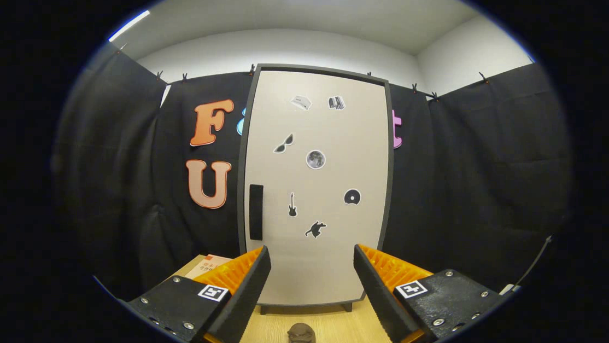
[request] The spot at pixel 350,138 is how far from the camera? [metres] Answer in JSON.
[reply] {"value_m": 0.417}
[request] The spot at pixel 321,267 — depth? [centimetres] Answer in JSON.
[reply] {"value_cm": 41.3}
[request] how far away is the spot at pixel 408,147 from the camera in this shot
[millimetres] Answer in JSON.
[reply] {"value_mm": 1004}
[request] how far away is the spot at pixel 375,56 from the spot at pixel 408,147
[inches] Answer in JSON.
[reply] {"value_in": 38.9}
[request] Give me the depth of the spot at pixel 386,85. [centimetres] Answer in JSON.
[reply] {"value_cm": 43.4}
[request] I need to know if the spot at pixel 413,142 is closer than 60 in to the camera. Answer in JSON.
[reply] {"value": true}
